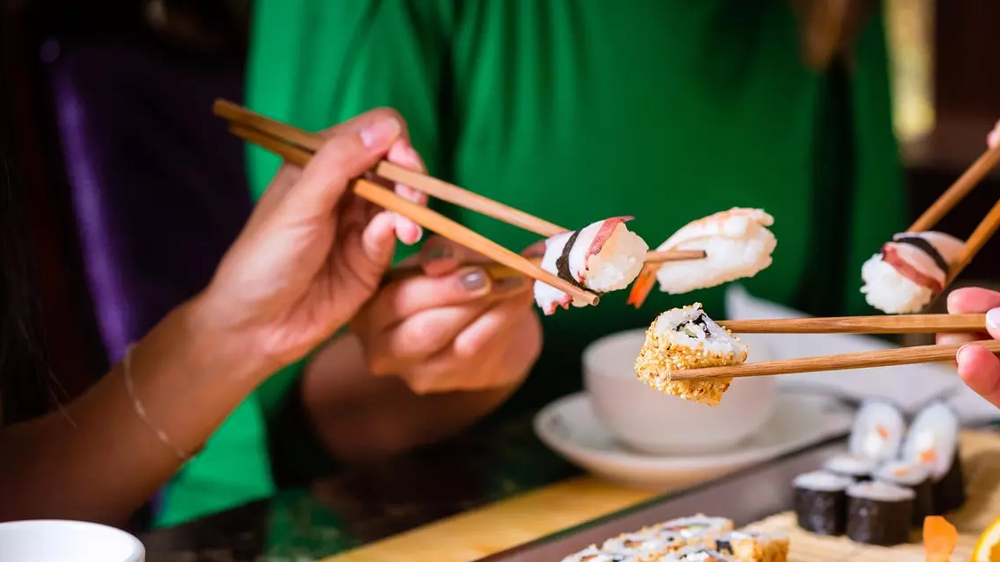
(1) what depth is the nigiri with nori strip @ (x=590, y=262) at
(A) 0.708 m
(B) 1.255 m
Solution: A
(2) Need depth of the nigiri sushi @ (x=720, y=248) from the camera.
(A) 0.751 m
(B) 1.519 m
(C) 0.371 m
Solution: A
(3) Which lies at a shorter distance from the camera: point (x=166, y=88) or the gold bracelet?
(A) the gold bracelet
(B) point (x=166, y=88)
Solution: A
(4) What's the camera depth reading for the white saucer @ (x=675, y=473)?
(A) 0.429 m
(B) 0.892 m
Solution: B
(5) Would you say point (x=44, y=396) or the white ceramic bowl @ (x=670, y=412) is farther from the camera?
(A) the white ceramic bowl @ (x=670, y=412)
(B) point (x=44, y=396)
Solution: A
